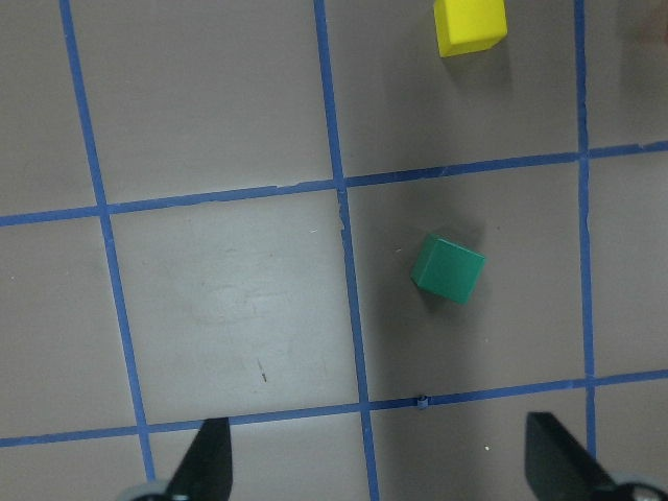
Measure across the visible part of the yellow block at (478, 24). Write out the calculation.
True size ≈ 6.0 cm
Endpoints: (436, 29), (505, 21)
Apparent size = √((505 − 436)² + (29 − 21)²) = 69 px
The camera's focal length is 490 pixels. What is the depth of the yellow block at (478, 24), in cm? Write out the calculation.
Depth = focal length × true size / apparent size = 490 × 6.0 / 69 = 42.6 cm
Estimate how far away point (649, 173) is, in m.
0.48
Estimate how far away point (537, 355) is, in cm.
51.2
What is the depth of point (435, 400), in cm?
52.0
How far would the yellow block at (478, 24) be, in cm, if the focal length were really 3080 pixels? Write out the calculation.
Depth = focal length × true size / apparent size = 3080 × 6.0 / 69 = 267.8 cm
